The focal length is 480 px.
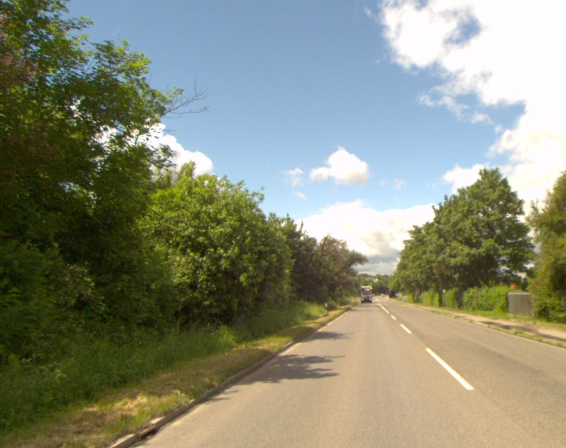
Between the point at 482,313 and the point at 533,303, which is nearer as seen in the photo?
the point at 533,303

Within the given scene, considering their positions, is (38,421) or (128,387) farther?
(128,387)

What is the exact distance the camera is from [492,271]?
4733 centimetres

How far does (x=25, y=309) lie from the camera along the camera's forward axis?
975 cm

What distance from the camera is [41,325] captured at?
10.2 m

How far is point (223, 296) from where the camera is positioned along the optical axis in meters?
18.1

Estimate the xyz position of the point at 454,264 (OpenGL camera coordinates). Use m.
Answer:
(16.75, -3.77, -44.17)

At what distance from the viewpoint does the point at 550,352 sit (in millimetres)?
12929

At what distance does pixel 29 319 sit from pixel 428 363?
8076 millimetres

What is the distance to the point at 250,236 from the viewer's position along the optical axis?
1788 centimetres

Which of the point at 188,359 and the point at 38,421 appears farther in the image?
the point at 188,359

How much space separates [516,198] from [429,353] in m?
37.3

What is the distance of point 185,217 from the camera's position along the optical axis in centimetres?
2121

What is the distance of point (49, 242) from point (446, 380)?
35.4 feet

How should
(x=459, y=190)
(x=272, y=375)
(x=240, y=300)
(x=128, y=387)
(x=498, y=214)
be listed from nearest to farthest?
(x=128, y=387)
(x=272, y=375)
(x=240, y=300)
(x=498, y=214)
(x=459, y=190)

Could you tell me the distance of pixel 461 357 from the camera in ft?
39.0

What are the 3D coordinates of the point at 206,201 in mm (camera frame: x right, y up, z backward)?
(-2707, 785, -19826)

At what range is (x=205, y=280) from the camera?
660 inches

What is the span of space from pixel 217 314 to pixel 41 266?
8045mm

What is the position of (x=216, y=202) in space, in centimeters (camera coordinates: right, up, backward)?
(-233, 73, -1974)

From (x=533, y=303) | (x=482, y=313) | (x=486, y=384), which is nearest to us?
(x=486, y=384)

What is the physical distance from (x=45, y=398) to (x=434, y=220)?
2320 inches

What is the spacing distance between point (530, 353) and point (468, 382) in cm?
605
